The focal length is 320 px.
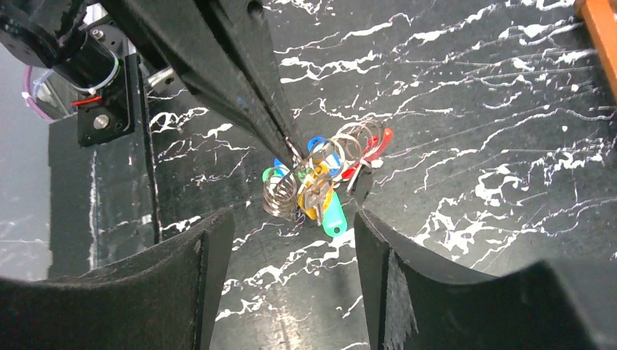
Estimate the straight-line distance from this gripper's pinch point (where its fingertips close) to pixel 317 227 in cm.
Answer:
15.7

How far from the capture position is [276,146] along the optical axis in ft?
0.553

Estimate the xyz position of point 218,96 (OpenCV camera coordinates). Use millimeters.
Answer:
(-47, -42, 162)

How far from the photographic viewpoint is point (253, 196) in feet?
1.061

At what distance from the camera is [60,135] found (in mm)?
394

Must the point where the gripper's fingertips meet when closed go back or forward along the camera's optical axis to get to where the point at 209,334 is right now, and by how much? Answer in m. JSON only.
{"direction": "back", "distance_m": 0.039}

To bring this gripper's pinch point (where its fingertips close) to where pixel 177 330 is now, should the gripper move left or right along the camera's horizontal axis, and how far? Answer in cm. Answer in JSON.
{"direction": "left", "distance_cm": 2.7}

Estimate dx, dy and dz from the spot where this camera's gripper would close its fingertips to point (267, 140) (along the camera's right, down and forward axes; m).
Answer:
(-0.014, -0.038, 0.017)

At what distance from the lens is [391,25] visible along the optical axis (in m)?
0.374

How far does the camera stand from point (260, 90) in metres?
0.153

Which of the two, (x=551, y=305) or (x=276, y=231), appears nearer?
(x=551, y=305)

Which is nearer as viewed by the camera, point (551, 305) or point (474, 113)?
point (551, 305)

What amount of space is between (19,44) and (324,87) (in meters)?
0.307

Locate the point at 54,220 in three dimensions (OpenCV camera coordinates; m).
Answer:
(-0.286, 0.047, 0.350)

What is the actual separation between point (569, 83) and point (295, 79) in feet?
0.932

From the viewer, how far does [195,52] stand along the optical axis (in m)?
0.134

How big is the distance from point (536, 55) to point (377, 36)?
0.555 feet

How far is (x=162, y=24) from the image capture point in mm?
122

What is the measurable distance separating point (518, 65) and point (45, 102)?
1.910 ft

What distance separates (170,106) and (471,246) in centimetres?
36.1

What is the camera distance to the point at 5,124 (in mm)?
417

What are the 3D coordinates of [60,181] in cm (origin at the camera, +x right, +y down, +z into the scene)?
(-29.4, 0.3, 36.9)

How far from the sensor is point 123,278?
0.068 m

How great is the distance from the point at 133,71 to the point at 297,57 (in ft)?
0.726

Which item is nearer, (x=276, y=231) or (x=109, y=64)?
(x=276, y=231)

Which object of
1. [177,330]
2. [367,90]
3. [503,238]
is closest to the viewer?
[177,330]

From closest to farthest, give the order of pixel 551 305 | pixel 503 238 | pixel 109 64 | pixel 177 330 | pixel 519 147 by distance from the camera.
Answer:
pixel 551 305, pixel 177 330, pixel 503 238, pixel 519 147, pixel 109 64
